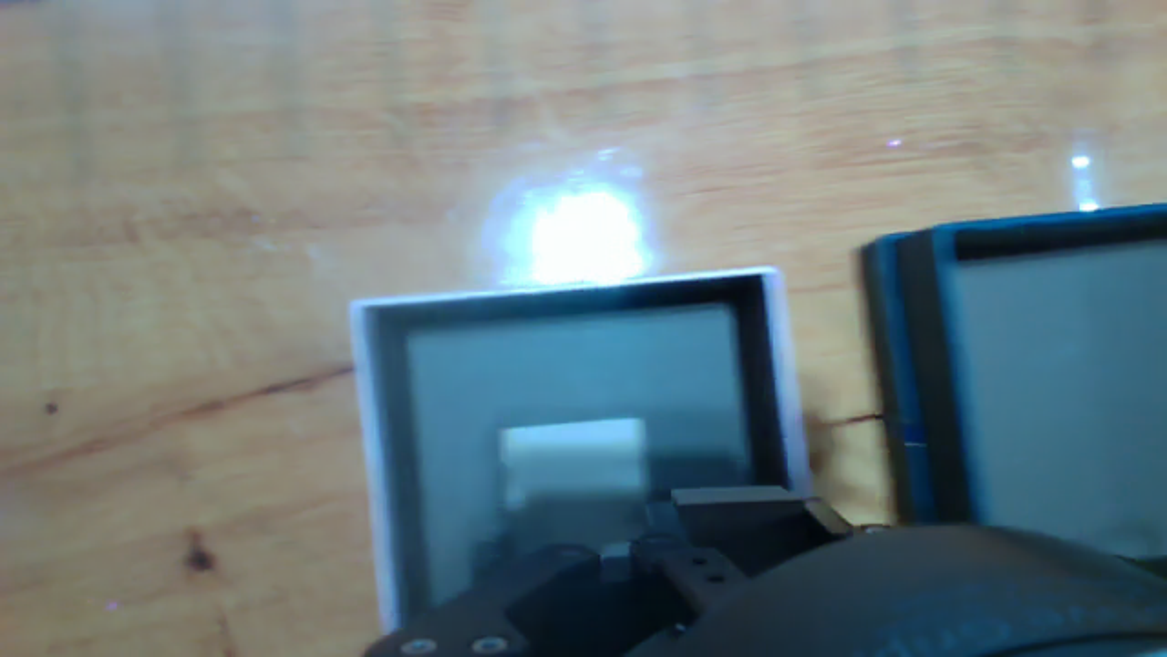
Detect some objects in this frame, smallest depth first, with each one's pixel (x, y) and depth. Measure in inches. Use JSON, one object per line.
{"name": "white rectangular block", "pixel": [604, 457], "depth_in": 11.7}
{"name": "white square box", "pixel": [496, 426], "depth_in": 13.6}

